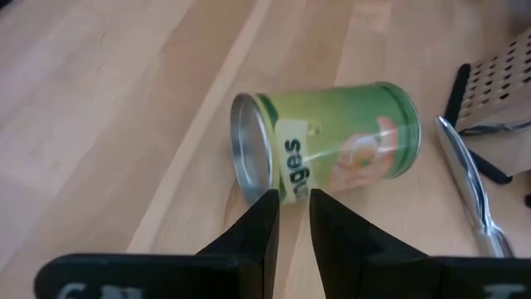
Question: Forward gap along the gripper's axis between gripper tips and the metal utensil (millimeters)?
Answer: 106 millimetres along the approach axis.

Question: How far across, left or right, is the metal utensil from the jaws (millimeters)?
Answer: Approximately 160 millimetres to the right.

